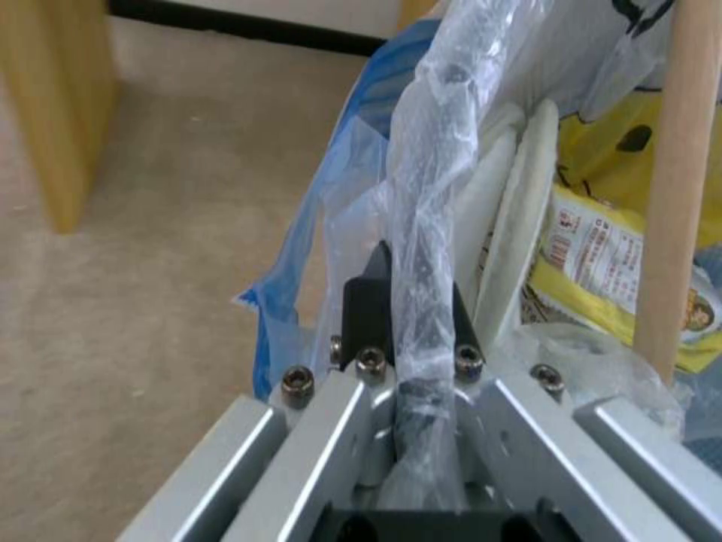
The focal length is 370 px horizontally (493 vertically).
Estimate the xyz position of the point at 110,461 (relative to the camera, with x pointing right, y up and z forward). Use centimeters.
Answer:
(-25.9, -15.0, 38.1)

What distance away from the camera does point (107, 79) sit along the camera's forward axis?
0.688 meters

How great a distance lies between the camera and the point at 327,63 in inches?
40.85

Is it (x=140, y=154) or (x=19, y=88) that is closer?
(x=19, y=88)

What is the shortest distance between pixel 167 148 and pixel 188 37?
393 mm

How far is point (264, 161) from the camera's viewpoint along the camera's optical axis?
726 mm

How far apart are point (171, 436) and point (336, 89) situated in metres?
0.758

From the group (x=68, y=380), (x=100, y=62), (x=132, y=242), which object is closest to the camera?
(x=68, y=380)

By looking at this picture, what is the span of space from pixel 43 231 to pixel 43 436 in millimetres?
253

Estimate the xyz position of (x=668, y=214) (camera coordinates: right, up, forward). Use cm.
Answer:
(10.4, 1.4, 12.4)

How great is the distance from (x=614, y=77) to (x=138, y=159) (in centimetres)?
70.5

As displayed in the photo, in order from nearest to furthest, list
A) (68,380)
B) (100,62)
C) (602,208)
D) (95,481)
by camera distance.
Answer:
(602,208) → (95,481) → (68,380) → (100,62)

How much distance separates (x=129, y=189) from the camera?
1.984ft

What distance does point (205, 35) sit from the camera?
97.3cm

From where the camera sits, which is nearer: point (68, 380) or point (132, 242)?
point (68, 380)

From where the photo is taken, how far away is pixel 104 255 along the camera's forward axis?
1.711 feet

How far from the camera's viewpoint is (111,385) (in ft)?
1.392

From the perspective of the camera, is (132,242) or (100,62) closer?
(132,242)

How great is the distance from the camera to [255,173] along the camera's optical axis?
69.9 centimetres

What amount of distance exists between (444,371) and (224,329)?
1.489 feet

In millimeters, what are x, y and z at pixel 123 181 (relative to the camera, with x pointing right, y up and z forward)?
(-393, 110, 613)

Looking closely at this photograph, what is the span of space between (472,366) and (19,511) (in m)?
0.452

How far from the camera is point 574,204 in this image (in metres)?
0.188
